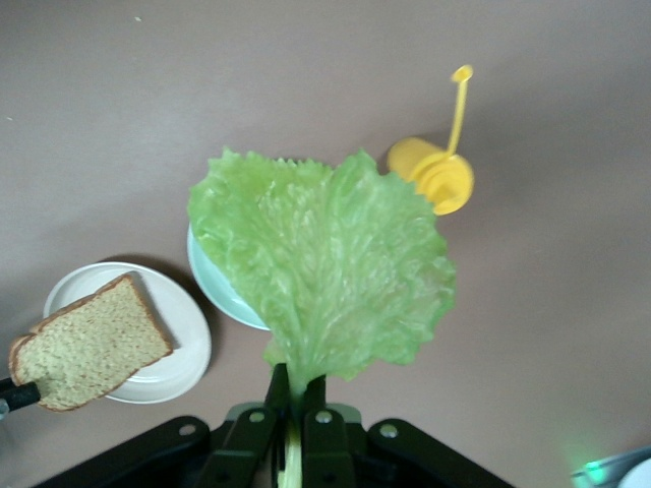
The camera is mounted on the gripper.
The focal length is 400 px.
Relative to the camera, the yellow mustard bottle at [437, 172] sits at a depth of 281 millimetres.
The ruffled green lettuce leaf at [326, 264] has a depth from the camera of 147 millimetres.
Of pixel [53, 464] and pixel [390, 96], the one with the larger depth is pixel [53, 464].
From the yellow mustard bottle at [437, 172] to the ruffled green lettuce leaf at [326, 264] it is 166 millimetres.
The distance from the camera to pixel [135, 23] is 382 millimetres.
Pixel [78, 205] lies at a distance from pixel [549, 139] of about 524 millimetres.
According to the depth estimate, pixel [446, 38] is 383 millimetres from the camera.
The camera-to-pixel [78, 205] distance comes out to 443 millimetres.
